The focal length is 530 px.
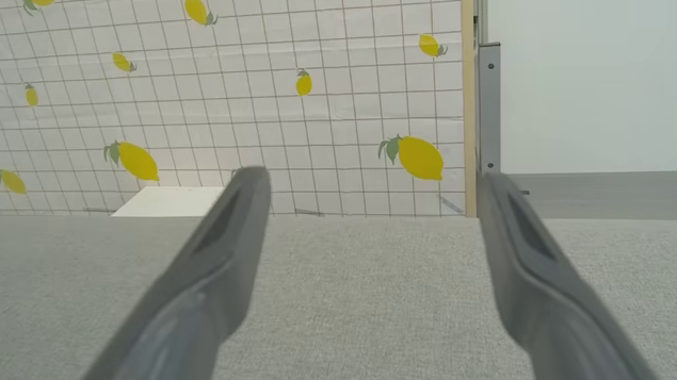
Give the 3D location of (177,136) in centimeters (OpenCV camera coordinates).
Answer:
(-32.3, -10.8, 106.8)

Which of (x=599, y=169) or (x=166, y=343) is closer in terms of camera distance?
(x=166, y=343)

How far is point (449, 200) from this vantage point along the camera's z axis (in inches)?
39.37

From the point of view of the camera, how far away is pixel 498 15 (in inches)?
38.65

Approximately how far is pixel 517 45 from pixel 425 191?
34.0cm

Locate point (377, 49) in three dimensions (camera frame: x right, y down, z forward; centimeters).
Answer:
(7.0, -24.4, 89.3)

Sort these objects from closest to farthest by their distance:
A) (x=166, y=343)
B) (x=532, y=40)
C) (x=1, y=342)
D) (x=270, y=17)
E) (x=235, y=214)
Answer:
(x=166, y=343)
(x=235, y=214)
(x=1, y=342)
(x=270, y=17)
(x=532, y=40)

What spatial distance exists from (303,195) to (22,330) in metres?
0.700

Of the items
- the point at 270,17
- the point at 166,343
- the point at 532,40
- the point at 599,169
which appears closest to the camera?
the point at 166,343

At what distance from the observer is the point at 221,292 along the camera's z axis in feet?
0.284

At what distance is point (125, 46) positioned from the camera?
0.995 metres

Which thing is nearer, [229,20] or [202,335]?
[202,335]

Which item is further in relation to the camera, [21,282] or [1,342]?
[21,282]

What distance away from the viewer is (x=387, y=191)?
102.0cm

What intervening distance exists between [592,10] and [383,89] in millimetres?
425

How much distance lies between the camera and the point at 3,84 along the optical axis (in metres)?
1.099

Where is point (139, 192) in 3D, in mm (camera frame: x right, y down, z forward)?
(-429, 3, 1158)

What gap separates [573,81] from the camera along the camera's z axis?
1010mm

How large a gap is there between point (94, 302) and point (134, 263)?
0.055 meters

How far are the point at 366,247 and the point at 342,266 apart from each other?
3.2 centimetres

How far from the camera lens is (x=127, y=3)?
95.0 cm

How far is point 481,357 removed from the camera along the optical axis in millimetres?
320

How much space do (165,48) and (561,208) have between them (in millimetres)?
886
